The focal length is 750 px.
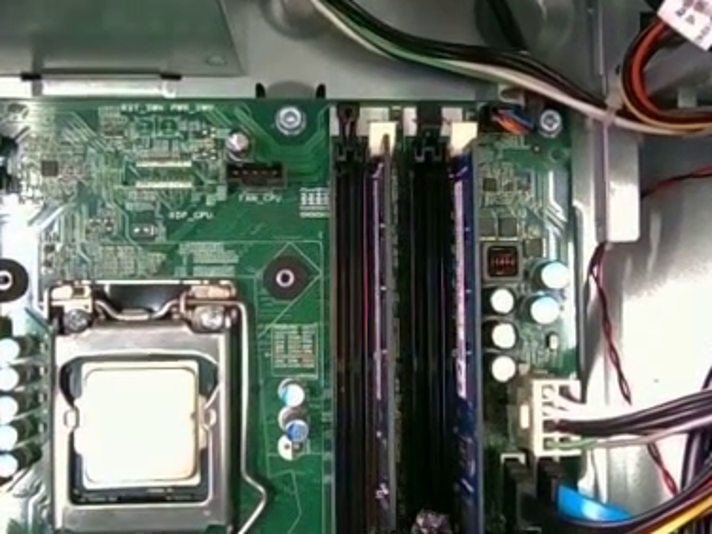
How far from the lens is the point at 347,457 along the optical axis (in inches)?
7.89

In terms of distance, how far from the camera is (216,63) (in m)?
0.20

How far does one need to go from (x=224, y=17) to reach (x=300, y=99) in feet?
0.13

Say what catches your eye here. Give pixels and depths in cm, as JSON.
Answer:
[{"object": "dark-blue ram", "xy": [461, 351], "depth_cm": 18.9}, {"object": "processor socket", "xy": [133, 428], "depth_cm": 19.5}]

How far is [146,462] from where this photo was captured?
0.639 feet

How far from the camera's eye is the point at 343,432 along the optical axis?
200mm

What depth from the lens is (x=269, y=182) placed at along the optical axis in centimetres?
20.4

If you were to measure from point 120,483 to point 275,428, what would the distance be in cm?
4.2

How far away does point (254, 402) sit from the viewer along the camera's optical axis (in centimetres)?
20.2

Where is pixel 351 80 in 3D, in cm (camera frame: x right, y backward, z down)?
(-0.1, -21.7, -5.4)

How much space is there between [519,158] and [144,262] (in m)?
0.11

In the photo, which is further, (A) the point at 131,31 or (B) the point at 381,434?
(B) the point at 381,434

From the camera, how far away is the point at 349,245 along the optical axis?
0.666ft

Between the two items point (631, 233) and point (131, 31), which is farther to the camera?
point (631, 233)

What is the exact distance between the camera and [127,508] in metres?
0.19

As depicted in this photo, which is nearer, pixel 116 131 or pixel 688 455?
pixel 688 455

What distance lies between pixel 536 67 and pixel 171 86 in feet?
0.34

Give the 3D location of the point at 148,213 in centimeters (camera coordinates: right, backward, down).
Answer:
(-5.6, -20.4, -1.5)
